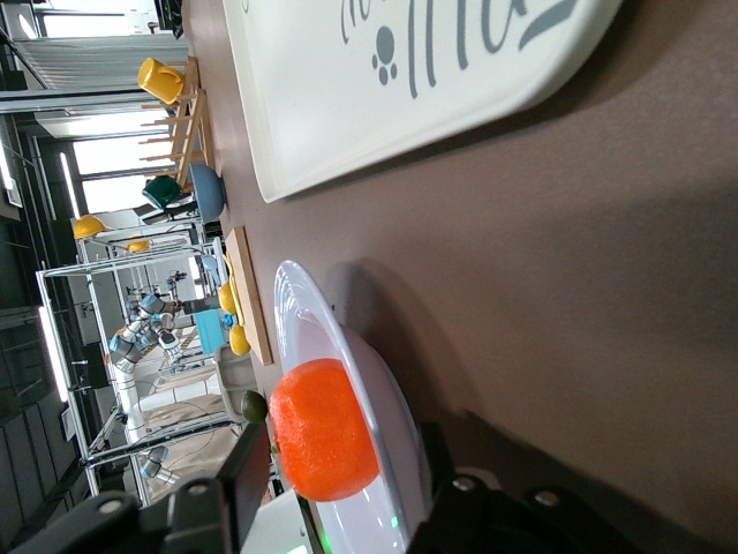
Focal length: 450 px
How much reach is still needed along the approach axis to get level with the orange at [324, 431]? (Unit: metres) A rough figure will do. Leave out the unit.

0.04

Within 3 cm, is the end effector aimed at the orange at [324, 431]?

yes

